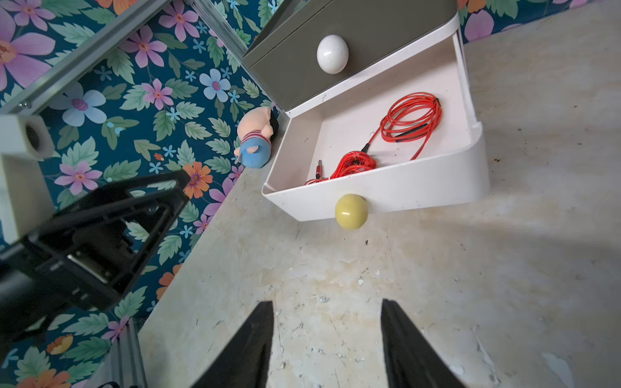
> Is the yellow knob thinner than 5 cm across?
yes
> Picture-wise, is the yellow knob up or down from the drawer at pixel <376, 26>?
down
